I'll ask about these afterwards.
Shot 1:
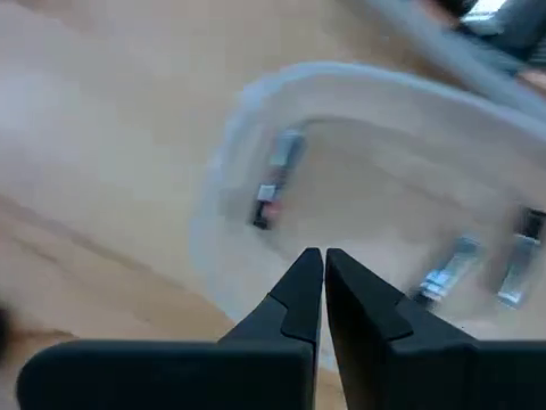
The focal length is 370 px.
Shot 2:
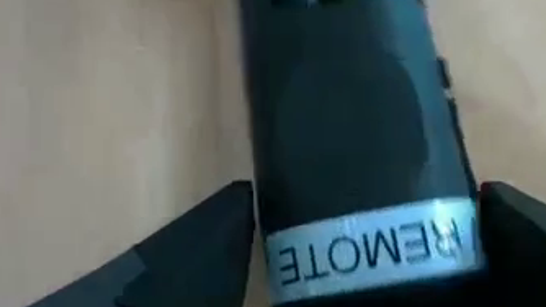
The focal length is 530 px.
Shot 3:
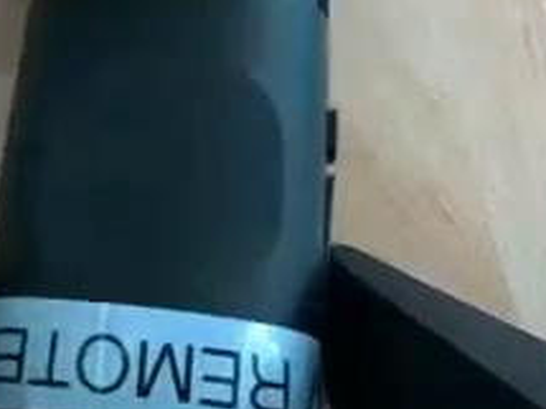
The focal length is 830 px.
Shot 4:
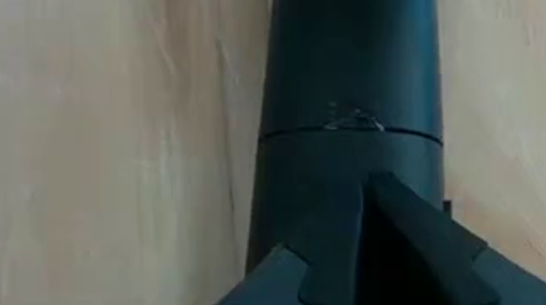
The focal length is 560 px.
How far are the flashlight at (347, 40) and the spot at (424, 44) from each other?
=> 1.7 centimetres
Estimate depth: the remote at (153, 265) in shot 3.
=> 8.5 centimetres
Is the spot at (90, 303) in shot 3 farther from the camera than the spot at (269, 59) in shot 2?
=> No
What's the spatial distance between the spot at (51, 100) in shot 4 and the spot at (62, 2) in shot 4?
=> 2.8 centimetres
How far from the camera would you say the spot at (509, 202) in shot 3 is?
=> 12.0 centimetres
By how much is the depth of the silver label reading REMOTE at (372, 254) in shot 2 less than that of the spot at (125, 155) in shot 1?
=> 8.4 centimetres
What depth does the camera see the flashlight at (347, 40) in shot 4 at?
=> 11.8 centimetres
